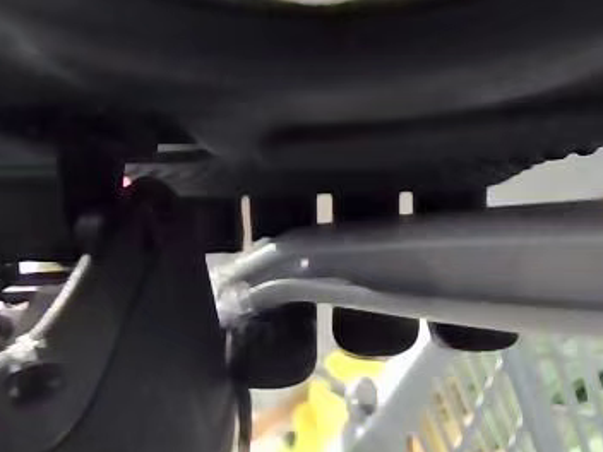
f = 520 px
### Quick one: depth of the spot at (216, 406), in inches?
About 3.4 inches from the camera.

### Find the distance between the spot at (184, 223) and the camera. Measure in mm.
Looks like 79 millimetres.

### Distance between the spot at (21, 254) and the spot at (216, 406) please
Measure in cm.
About 4.3 centimetres apart.

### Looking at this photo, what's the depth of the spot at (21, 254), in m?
Somewhere near 0.061 metres.

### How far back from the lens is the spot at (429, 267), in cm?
7.2 centimetres from the camera.

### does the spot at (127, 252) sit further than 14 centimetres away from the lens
no

